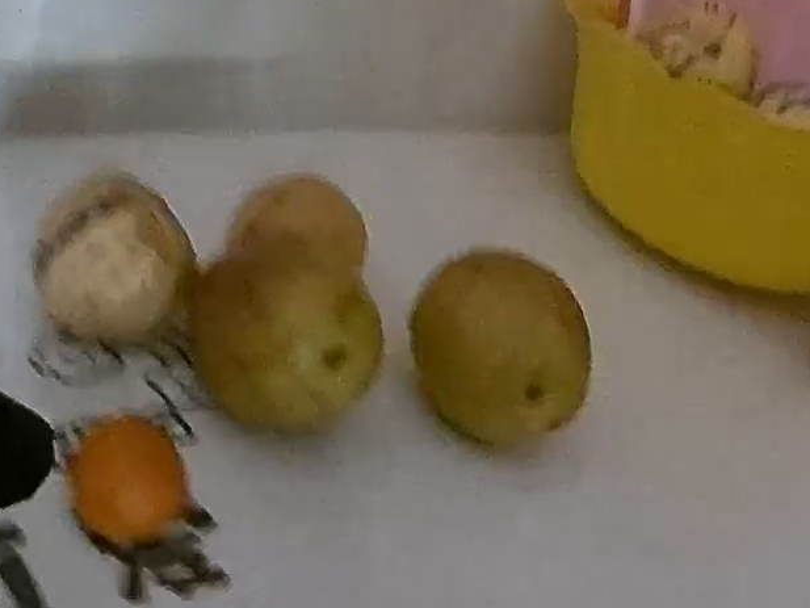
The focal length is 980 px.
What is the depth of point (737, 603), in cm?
28.4
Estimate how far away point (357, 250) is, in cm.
31.4
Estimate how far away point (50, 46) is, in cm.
30.8
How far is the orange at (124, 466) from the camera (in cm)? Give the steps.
Physical size: about 3.1 cm
Edge pixels: (115, 416), (140, 545)
Apparent size = sqrt((140 - 115)^2 + (545 - 416)^2) = 131 px
Distance from the camera = focal length * physical size / apparent size = 980 * 3.1 / 131 = 23.2 cm
